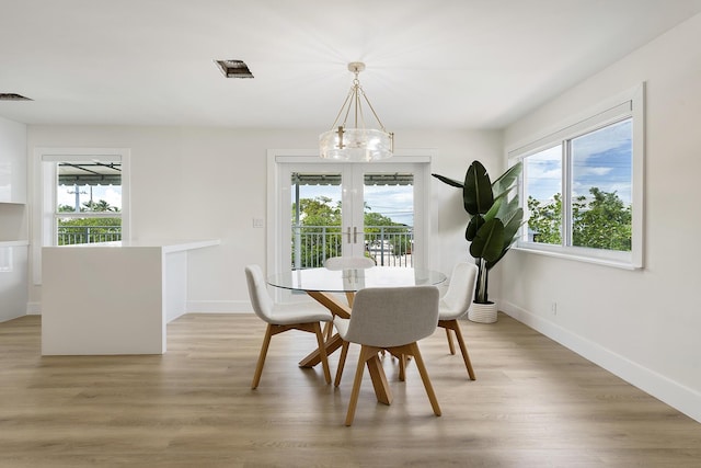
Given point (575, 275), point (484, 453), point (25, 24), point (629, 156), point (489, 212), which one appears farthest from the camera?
point (489, 212)

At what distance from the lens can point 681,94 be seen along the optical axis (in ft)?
7.36

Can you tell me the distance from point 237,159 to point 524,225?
3.47 meters

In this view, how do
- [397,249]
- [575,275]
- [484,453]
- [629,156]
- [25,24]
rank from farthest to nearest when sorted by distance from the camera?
[397,249] → [575,275] → [629,156] → [25,24] → [484,453]

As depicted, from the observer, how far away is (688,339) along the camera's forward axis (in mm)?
2195

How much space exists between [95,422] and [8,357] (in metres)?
1.70

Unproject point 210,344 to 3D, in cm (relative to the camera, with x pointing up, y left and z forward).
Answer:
(-100, 126, 344)

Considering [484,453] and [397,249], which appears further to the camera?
[397,249]

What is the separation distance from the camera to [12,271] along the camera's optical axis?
14.2ft

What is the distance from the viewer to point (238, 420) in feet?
6.94

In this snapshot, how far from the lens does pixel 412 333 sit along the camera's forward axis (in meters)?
2.05

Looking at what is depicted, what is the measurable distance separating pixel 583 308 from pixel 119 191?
509cm

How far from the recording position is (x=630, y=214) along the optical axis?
275cm

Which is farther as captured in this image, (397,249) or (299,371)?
(397,249)

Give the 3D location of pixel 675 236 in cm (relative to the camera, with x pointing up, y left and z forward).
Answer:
(-1, -195, 229)

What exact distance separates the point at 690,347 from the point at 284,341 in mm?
2930

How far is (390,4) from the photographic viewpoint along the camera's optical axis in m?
2.04

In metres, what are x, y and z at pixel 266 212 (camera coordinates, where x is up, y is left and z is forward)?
(0.27, 1.01, 4.62)

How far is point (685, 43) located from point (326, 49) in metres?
2.13

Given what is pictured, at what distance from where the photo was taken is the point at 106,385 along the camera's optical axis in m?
2.57

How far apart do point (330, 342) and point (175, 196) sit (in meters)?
2.89

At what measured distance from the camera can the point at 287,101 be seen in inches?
142

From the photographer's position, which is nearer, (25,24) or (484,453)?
(484,453)
